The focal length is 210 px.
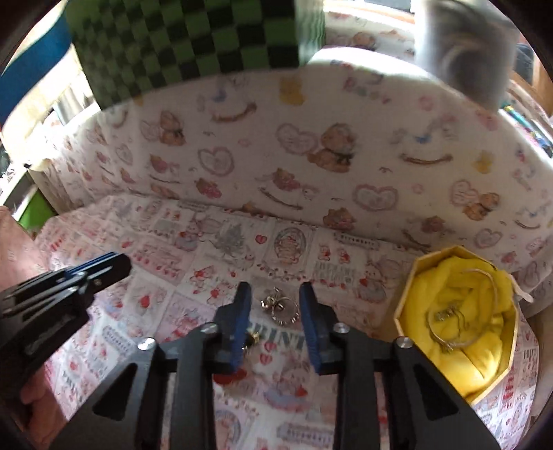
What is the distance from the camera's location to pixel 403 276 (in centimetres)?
15.9

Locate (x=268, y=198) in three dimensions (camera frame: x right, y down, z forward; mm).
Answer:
(-6, -31, 188)

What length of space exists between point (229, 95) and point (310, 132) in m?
0.058

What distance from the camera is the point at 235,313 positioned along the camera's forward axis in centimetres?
9.1

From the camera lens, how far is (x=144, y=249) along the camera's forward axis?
192 millimetres

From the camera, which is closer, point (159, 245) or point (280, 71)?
point (280, 71)

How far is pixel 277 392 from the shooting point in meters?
0.116

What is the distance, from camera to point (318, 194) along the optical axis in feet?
0.539

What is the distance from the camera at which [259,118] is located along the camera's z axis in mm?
124

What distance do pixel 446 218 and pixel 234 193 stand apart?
0.192m

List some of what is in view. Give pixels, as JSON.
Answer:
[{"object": "green checkered box", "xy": [194, 42]}, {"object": "grey container", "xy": [463, 45]}, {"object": "octagonal box", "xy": [403, 305]}]

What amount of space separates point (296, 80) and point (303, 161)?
5.9 centimetres

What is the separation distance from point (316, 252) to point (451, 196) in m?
0.123

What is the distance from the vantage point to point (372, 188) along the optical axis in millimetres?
141

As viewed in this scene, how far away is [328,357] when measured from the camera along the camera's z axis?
0.219 feet

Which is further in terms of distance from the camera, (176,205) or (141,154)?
(176,205)

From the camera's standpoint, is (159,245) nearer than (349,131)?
No

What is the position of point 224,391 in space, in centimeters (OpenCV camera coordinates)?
(-3.6, 11.3, 11.8)
